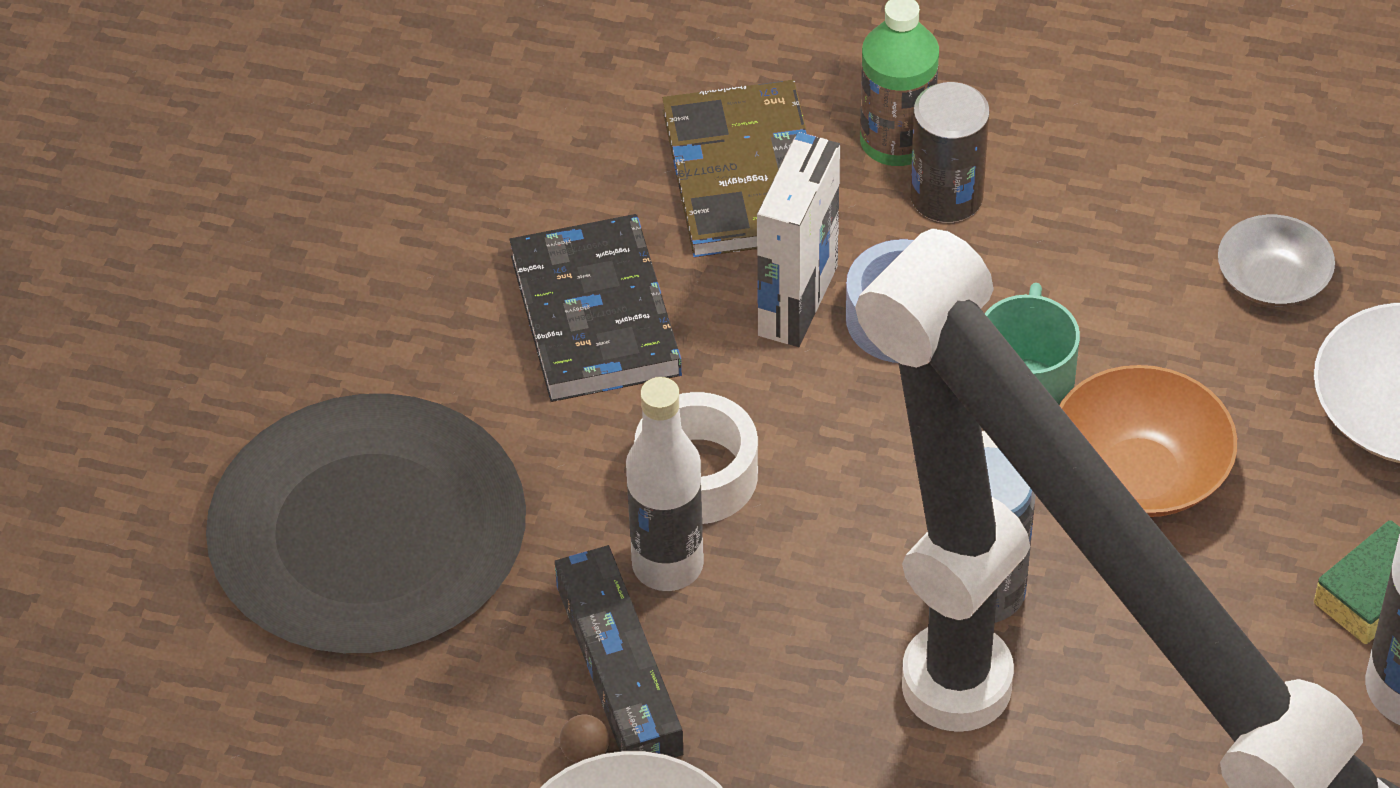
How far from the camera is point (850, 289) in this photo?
9.915 ft

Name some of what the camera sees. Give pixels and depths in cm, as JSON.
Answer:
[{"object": "book", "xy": [729, 158], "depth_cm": 315.7}, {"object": "bowl", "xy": [1156, 434], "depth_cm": 297.3}]

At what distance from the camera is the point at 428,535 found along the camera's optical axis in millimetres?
2923

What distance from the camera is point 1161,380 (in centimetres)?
296.6

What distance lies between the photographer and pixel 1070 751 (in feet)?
9.141

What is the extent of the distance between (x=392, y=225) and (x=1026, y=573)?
691 mm

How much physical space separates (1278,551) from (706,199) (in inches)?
24.03

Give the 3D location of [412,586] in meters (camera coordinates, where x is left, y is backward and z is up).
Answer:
(0.239, -2.892, -0.160)

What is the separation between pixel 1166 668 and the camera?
2833 millimetres

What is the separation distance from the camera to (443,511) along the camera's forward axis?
293.8cm

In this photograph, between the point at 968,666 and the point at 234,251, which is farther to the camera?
the point at 234,251

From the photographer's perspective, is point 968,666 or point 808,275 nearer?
point 968,666

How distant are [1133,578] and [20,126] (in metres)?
1.297

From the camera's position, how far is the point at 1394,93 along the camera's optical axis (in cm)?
321.6

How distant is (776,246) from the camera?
294.7cm

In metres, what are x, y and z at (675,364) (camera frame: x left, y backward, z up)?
(0.021, -3.017, 0.026)

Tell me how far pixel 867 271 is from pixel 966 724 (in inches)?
18.02

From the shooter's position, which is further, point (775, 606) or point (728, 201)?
point (728, 201)
